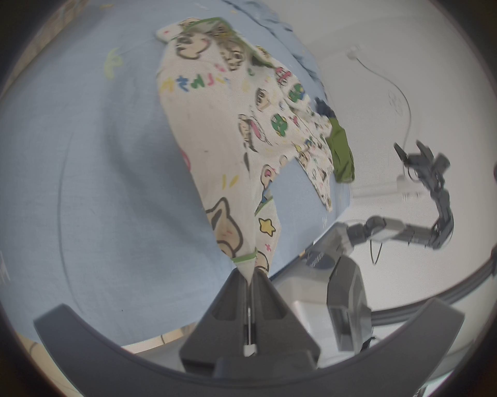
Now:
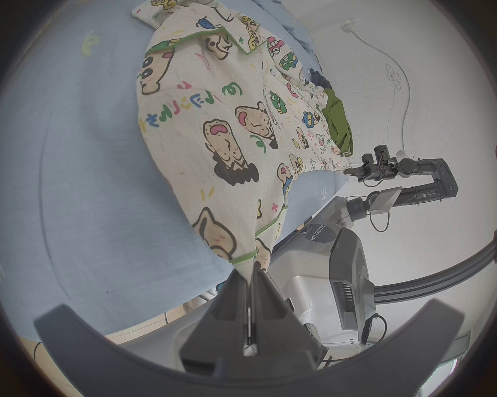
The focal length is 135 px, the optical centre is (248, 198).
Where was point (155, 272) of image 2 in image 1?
[169, 293]
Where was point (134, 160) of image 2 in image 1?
[157, 191]
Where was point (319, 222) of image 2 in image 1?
[320, 249]
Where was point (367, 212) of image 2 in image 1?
[368, 237]
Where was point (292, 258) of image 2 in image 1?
[292, 284]
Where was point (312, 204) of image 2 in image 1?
[313, 231]
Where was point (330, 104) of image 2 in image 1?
[334, 133]
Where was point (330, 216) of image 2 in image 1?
[330, 242]
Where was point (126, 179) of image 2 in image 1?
[149, 208]
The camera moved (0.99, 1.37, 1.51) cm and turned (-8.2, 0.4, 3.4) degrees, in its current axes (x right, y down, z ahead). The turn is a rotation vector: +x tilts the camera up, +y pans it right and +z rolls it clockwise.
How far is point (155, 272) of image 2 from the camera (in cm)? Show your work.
In image 1: (169, 293)
Lens distortion: too large to triangulate
Depth ≈ 8.8 cm
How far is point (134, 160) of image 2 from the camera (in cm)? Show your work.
In image 1: (157, 191)
Lens distortion: too large to triangulate
Depth ≈ 8.1 cm
